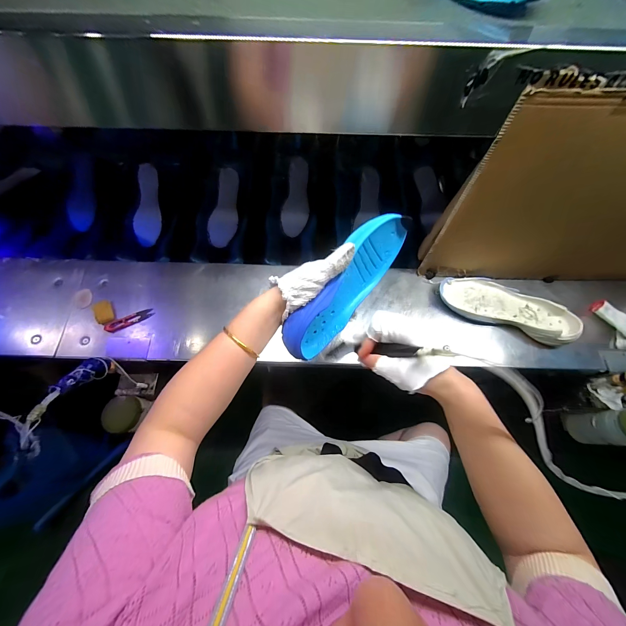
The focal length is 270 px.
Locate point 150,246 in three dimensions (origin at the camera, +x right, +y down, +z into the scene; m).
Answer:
(-0.438, -0.180, 0.737)

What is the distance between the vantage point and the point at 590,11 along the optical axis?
32.1 centimetres

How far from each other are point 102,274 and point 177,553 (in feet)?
2.22

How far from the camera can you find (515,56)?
282 mm

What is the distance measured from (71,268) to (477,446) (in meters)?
0.88

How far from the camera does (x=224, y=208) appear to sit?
2.443 ft

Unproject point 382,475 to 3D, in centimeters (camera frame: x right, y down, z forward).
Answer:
(9.5, 22.3, 37.4)

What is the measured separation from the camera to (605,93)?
0.31 m

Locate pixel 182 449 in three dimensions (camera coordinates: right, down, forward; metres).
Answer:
(-0.147, 0.154, 0.309)

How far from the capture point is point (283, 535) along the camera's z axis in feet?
0.71

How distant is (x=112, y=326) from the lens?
0.60 metres

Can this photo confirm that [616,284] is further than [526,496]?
Yes

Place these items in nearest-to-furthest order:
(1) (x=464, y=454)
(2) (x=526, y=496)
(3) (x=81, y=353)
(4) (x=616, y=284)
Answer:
(2) (x=526, y=496) < (1) (x=464, y=454) < (3) (x=81, y=353) < (4) (x=616, y=284)

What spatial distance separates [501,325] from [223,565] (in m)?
0.66

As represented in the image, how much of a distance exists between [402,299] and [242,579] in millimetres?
556

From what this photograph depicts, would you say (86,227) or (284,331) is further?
(86,227)

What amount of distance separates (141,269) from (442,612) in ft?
2.50

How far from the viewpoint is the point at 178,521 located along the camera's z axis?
0.708 feet

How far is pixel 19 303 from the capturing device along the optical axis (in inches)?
24.87

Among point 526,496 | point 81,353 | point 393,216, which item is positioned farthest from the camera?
point 81,353

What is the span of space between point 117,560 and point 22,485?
1082mm

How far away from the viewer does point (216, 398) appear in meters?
0.33

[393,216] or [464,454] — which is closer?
[464,454]
